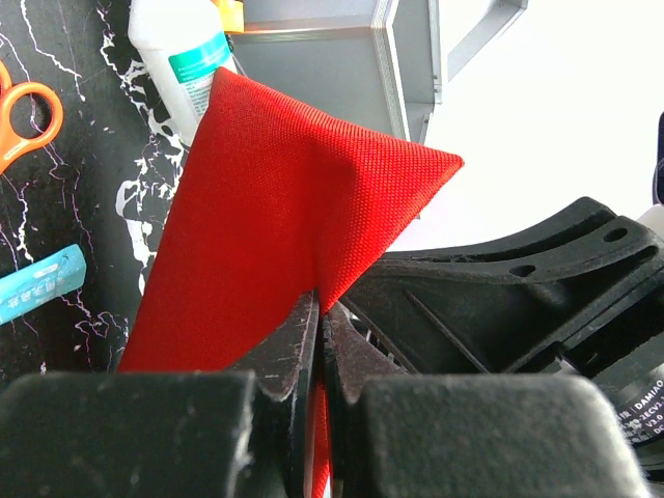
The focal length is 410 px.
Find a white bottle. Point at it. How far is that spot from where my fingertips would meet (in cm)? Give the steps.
Where the fingertips would meet: at (319, 303), depth ≈ 14.9 cm
White bottle: at (178, 38), depth ≈ 18.6 cm
Ahead = object depth − fingertip depth = 18.6 − 14.9 = 3.7 cm
Right of the fingertips ≈ -6.5 cm
Down from the fingertips ≈ -11.7 cm
Straight-line distance = √(ahead² + right² + down²) = √(3.7² + (-6.5)² + (-11.7)²) = 13.9 cm
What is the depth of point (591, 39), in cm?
58.2
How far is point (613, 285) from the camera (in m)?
0.14
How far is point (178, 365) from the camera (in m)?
0.18
